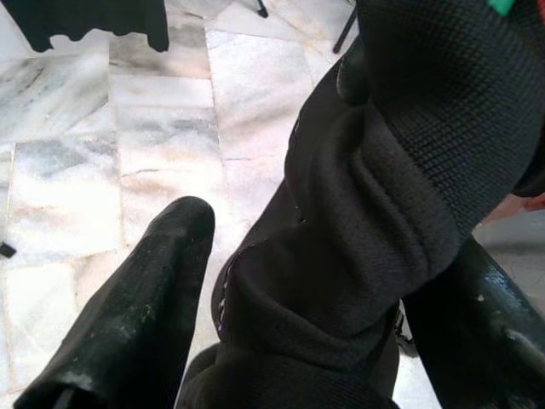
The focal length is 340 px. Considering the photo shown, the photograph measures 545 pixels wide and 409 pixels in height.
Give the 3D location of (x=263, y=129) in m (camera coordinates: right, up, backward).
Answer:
(-0.021, 0.228, -0.982)

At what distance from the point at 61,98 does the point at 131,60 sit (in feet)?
0.759

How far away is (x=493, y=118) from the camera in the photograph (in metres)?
0.054

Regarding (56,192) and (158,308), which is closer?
(158,308)

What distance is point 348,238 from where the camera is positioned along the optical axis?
0.060 m

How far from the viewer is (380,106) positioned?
6.0 cm

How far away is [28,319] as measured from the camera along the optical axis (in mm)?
739

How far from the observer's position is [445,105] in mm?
55

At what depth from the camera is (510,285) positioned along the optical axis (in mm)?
62

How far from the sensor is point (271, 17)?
3.816ft

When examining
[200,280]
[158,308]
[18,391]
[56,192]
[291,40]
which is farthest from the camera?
[291,40]

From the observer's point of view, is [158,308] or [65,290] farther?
[65,290]

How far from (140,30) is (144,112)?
0.211 meters

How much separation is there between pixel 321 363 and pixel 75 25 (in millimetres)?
1062

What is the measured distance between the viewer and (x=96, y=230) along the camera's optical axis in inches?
32.68

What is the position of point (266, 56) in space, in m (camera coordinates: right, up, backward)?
(-0.015, 0.491, -1.088)

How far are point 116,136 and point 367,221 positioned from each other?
3.259 ft

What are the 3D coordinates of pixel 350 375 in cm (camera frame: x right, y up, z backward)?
(1.6, -3.3, -6.8)

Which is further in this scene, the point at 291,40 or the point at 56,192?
the point at 291,40

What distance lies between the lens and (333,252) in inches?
2.56

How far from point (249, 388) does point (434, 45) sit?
2.74 inches

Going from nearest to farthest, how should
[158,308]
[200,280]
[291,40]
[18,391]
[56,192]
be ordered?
[158,308] < [200,280] < [18,391] < [56,192] < [291,40]

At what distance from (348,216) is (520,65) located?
37 millimetres
